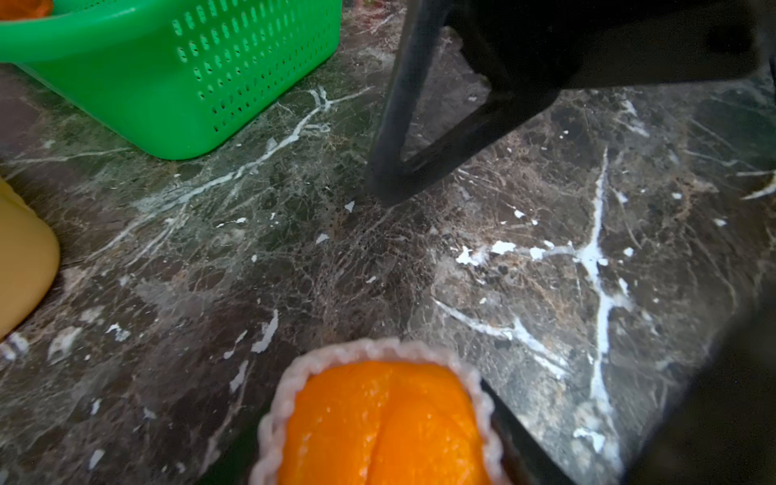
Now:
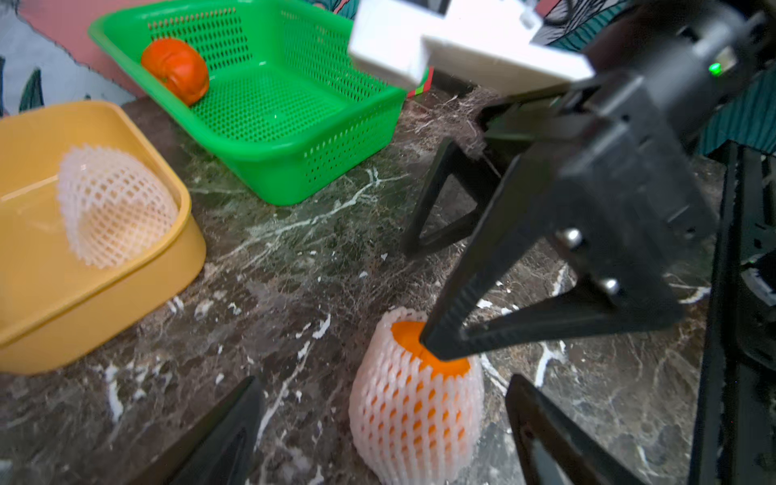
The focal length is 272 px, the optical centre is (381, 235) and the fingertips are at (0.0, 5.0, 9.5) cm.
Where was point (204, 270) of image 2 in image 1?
[62, 281]
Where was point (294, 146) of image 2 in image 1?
[142, 13]
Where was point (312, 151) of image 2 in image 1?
[192, 48]
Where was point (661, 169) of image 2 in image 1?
out of view
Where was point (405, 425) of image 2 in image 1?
out of view
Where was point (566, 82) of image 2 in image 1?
out of view
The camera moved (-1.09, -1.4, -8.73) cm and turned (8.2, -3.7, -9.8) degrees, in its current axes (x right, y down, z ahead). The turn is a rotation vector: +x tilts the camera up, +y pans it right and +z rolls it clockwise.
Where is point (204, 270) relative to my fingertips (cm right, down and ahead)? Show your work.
In image 1: (62, 281)
Lens distortion: small
Corrected for the turn = (62, 281) rotated by (-8.2, 3.7, 9.8) degrees = (89, 266)
Parallax in x = 89 − 204 = -115 px
Pixels from centre = 89 − 381 = -292 px
Depth = (focal length × move right − pixels from centre × move ahead) / parallax = (272 × (-1.09) − (-292) × (-8.73)) / (-115) = (-296.48 − 2549.16) / (-115) = -2845.64 / (-115) = 24.7 cm
Right of the camera ≈ -16.0 cm
Down from the camera ≈ 3.0 cm
From the fingertips = (right, down, depth) − fingertips = (-16.0, 3.0, 24.7) − (0.0, 5.0, 9.5) = (-16.0, -2.0, 15.2) cm
Is that point where the fingertips would close? no
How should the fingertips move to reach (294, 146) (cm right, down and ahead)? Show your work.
In image 1: (142, 13)
Lens distortion: small
Corrected for the turn = (142, 13) rotated by (-8.2, 3.7, 9.8) degrees = (225, 50)
Parallax in y = 50 − 146 = -96 px
Pixels from centre = 50 − 235 = -185 px
Depth = (focal length × move down − pixels from centre × move ahead) / parallax = (272 × (-1.4) − (-185) × (-8.73)) / (-96) = (-380.8 − 1615.05) / (-96) = -1995.85 / (-96) = 20.8 cm
Right of the camera ≈ -6.6 cm
Down from the camera ≈ -6.3 cm
From the fingertips = (right, down, depth) − fingertips = (-6.6, -6.3, 20.8) − (0.0, 5.0, 9.5) = (-6.6, -11.3, 11.3) cm
Is that point where the fingertips would close? no
